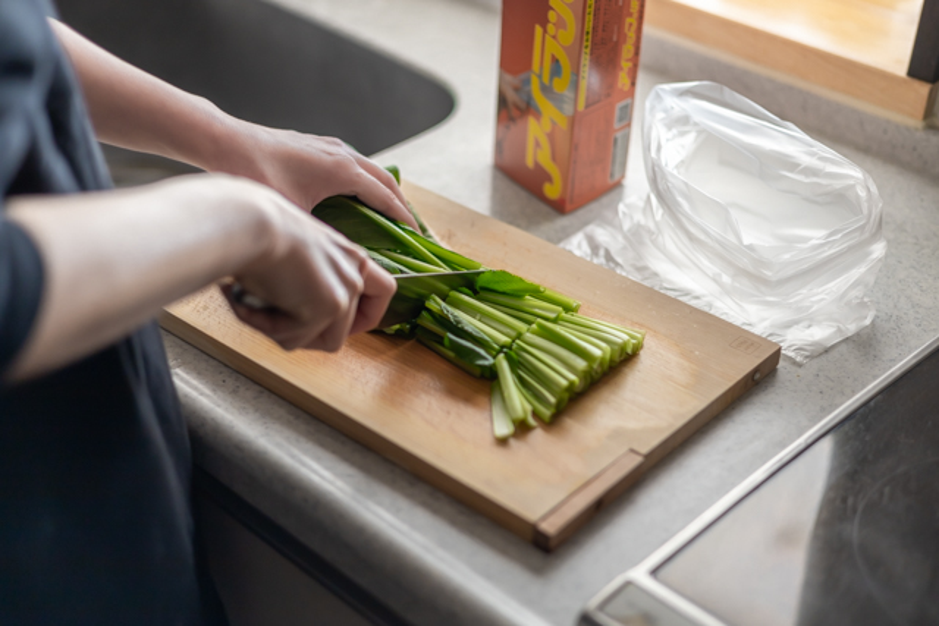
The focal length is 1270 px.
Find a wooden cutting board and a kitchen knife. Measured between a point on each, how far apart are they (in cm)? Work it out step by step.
Wooden cutting board: pixel (457, 400), depth ~ 81.3 cm
Kitchen knife: pixel (401, 296), depth ~ 84.8 cm
Offset across the image ~ 7.7 cm
Depth offset = 84.8 - 81.3 = 3.5 cm
Straight-line distance = sqrt(offset across the image**2 + depth offset**2) = sqrt(7.7**2 + 3.5**2) = 8.5 cm
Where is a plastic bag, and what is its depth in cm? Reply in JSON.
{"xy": [747, 220], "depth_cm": 94.8}
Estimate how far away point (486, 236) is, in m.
0.962
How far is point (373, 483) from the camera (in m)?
0.766
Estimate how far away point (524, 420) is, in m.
0.786
